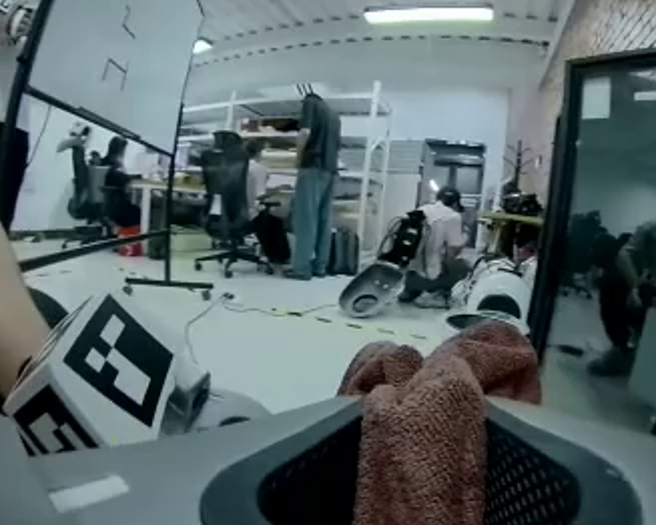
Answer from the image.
Operator: Does the camera see the spot at pixel (440,227) from a shorter distance than the spot at pixel (157,247)?
Robot: yes
Operator: Could you tell me how far apart the spot at pixel (614,349) and the spot at pixel (157,247) really are, in meters? Tell me briefly.
Robot: Straight line: 3.42 m.
Operator: the camera and the spot at pixel (464,417) more than 0.06 m apart?
Robot: yes
